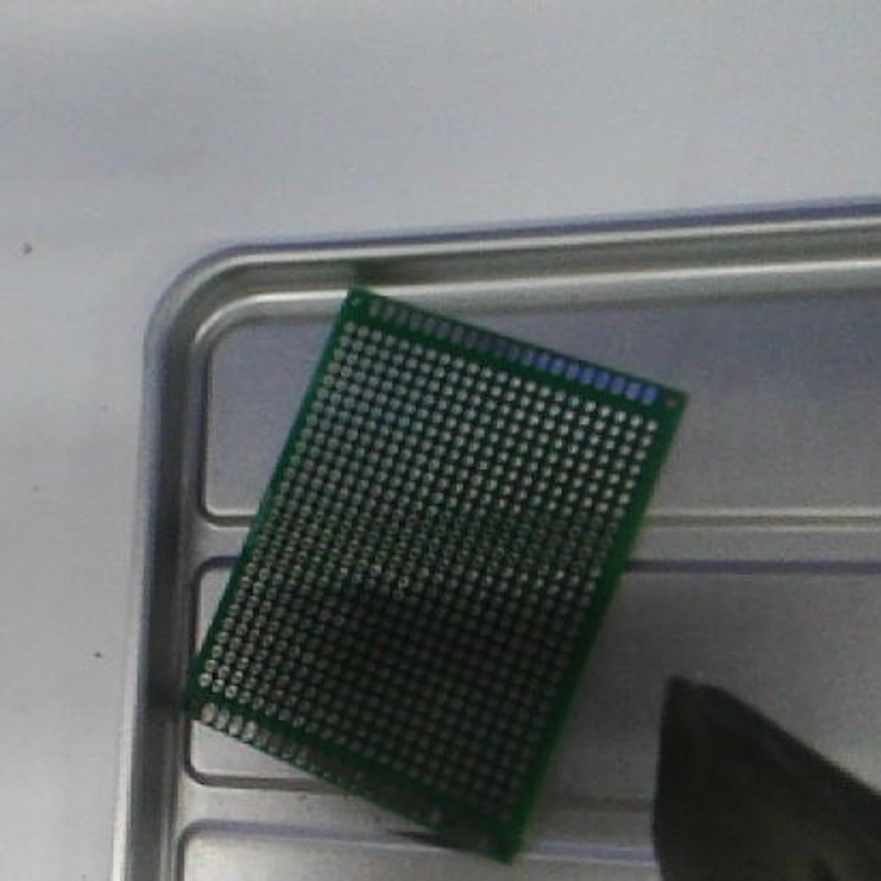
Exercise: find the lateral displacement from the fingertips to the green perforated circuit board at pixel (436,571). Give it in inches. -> right by 0.8
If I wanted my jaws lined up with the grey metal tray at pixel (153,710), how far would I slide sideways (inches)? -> left by 1.1
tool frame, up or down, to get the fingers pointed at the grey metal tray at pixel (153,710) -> down
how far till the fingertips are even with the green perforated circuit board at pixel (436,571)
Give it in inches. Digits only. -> 2.5
